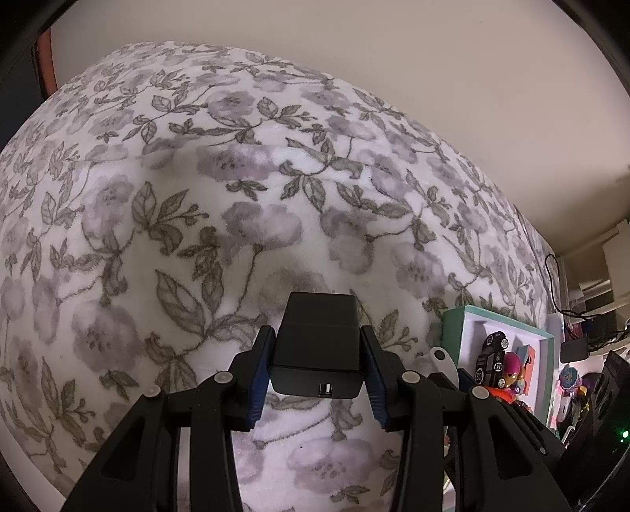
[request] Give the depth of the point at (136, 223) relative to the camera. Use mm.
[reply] 162
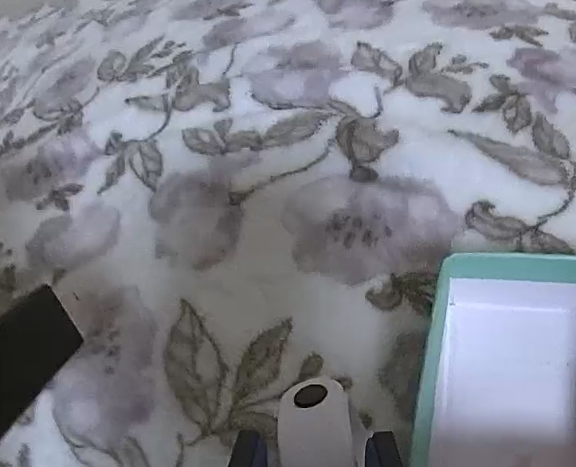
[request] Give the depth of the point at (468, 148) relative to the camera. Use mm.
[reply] 212
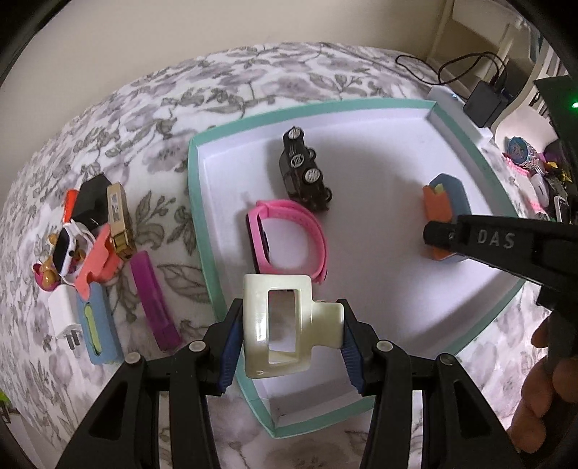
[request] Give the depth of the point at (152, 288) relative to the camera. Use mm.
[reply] 144
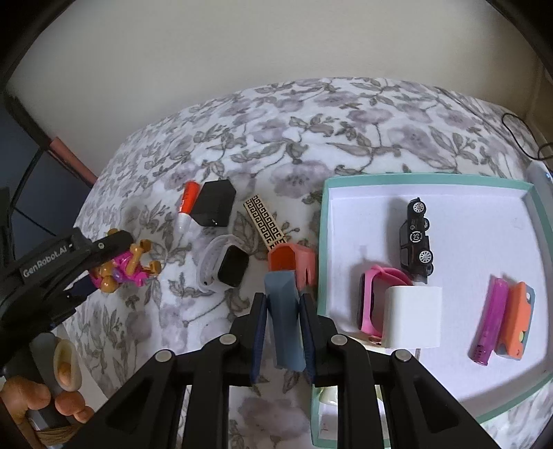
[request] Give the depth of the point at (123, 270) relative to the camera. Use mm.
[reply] 143
